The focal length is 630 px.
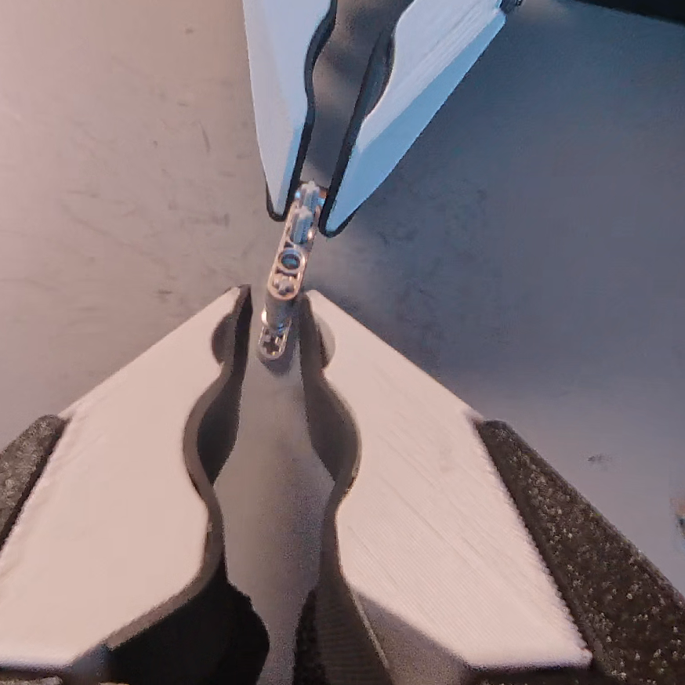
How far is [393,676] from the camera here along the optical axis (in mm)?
69

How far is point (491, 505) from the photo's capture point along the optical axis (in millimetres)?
83

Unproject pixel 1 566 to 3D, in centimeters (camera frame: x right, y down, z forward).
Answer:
(-4.0, 2.6, 6.9)

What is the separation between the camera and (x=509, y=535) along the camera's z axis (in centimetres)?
7.9

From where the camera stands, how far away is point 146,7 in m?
0.215

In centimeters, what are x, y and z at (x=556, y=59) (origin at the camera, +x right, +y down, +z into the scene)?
(8.9, -12.0, 28.5)

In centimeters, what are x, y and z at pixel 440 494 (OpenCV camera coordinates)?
(1.2, 2.0, 8.5)

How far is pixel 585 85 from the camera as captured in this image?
285mm

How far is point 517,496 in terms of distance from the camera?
0.085 metres

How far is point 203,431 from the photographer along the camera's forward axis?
0.310 ft

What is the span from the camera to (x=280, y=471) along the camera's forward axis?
167 millimetres

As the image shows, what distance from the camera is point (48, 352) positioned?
15.7 centimetres
